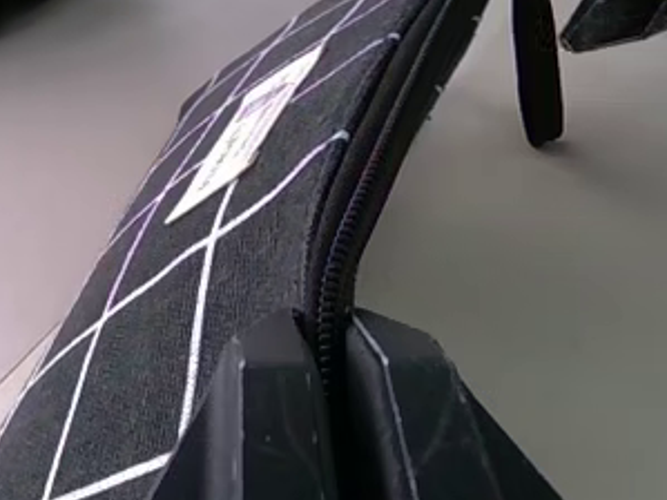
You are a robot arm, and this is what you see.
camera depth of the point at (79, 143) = 304 mm.
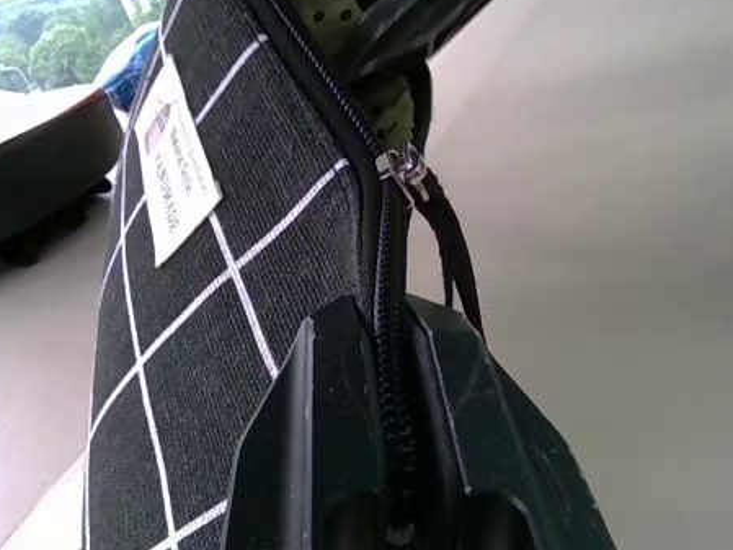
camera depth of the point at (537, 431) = 68 mm.
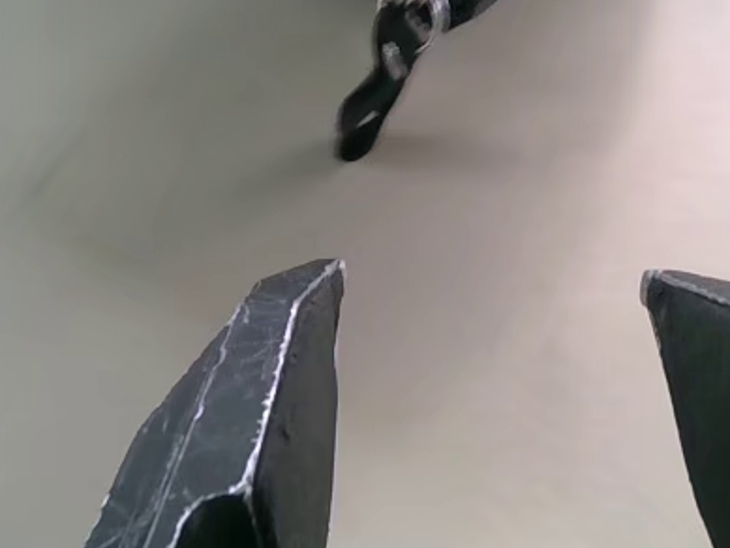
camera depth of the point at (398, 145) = 183 mm.
